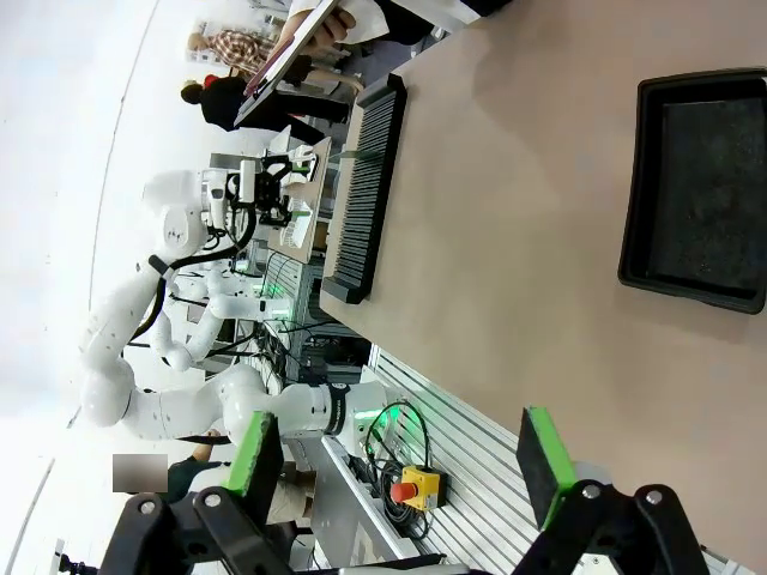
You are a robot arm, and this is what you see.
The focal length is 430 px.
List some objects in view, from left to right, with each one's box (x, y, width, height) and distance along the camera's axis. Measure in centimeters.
yellow emergency stop box: [401, 466, 47, 46], 78.5 cm
black plastic tray: [618, 68, 149, 246], 28.1 cm

